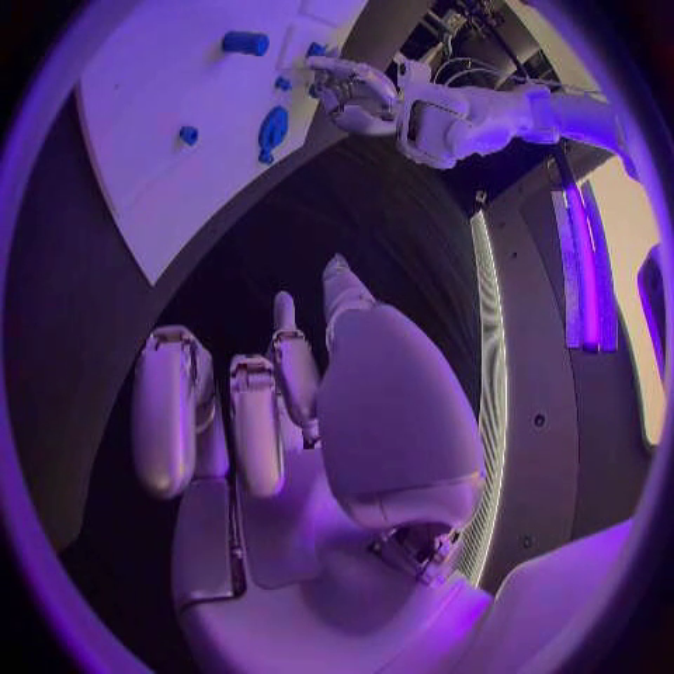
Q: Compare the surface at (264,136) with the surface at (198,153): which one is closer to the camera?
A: The surface at (198,153).
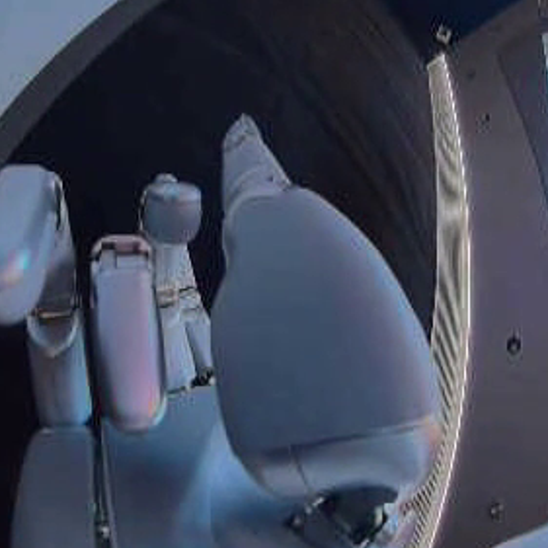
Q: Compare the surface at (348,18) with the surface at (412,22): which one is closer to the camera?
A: The surface at (348,18).
